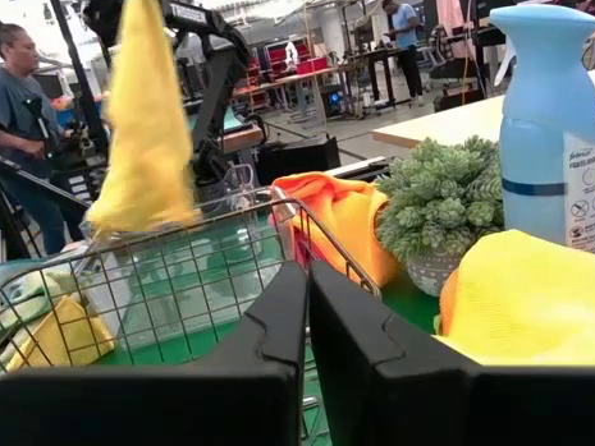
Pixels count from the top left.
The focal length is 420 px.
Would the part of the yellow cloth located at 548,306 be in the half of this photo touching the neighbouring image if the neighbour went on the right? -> yes
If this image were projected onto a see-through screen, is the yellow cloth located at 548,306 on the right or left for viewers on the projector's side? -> right
